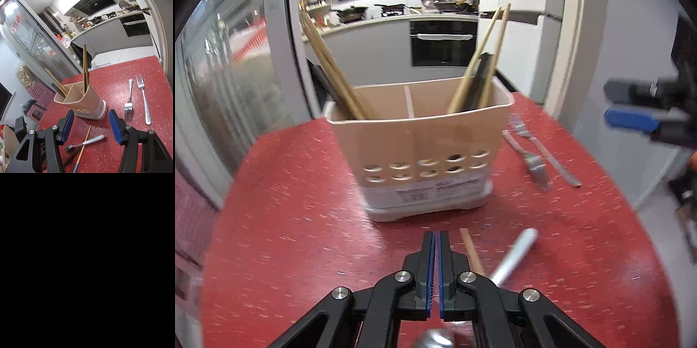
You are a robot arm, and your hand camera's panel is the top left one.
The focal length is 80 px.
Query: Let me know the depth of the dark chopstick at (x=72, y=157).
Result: 22.1 cm
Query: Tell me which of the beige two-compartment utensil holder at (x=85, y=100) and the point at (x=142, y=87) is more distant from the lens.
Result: The point at (x=142, y=87)
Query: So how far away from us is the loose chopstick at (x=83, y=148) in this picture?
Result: 22.6 cm
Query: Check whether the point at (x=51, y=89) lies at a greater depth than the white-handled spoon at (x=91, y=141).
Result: Yes
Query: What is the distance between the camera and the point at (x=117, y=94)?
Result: 31.1 cm
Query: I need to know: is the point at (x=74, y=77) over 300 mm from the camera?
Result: Yes
